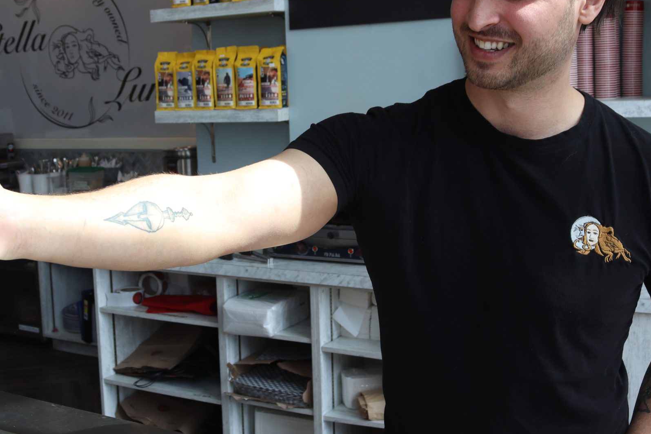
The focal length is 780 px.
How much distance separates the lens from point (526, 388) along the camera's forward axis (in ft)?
3.90

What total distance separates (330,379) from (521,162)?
5.59 ft

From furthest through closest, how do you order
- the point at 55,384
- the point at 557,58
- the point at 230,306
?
the point at 55,384, the point at 230,306, the point at 557,58

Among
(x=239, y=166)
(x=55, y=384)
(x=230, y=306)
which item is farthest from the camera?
(x=55, y=384)

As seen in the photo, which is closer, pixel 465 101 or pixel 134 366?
pixel 465 101

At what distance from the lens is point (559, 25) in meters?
1.18

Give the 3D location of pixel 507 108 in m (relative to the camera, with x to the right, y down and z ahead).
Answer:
(0.28, -0.17, 1.23)

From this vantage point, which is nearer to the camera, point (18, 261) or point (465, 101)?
point (465, 101)

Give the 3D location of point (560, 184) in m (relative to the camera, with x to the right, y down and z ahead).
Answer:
(0.35, -0.05, 1.20)

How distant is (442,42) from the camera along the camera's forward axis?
285 cm

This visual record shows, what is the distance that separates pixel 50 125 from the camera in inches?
207

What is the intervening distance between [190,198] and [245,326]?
176 centimetres

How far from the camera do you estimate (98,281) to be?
3.19 m

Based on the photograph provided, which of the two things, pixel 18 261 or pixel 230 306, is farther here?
pixel 18 261

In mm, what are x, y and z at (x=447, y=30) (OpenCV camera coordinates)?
(442, -679, 2836)

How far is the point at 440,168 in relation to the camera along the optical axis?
4.08 feet

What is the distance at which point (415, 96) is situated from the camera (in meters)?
2.92

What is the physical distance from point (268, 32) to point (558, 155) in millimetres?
2242

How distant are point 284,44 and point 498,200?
2198 millimetres

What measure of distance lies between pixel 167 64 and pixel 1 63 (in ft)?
9.19

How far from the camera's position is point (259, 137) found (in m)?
3.30

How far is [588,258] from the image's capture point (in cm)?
119

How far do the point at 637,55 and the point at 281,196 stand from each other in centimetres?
192
